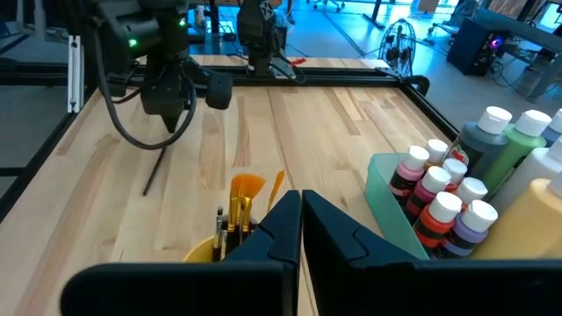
Say the depth of pixel [140, 259]. Answer in inches. Round it. Reply in plain English. About 13 inches from the camera.
distance camera pixel [25, 80]
Answer in inches. Round it. Reply in plain English. Close to 23 inches.
Find the distance between pixel [452, 29] and the camera. Answer in inches. Round it. Reply in plain English. About 145 inches.
By how much does the camera's distance to pixel [124, 169] exceed its distance to pixel [452, 205] (inches)? Round it. Reply in plain English. 5 inches farther.
Straight-line distance, pixel [140, 259] to pixel [25, 80] (inches)? Round it. Reply in plain English. Approximately 21 inches.
How far into the scene is pixel [444, 101], counting from the camera (inches)? Round it. Reply in plain English. 99 inches.
From the camera, how far is pixel [468, 116] (inches)? Round it. Reply in plain English. The depth is 92 inches.
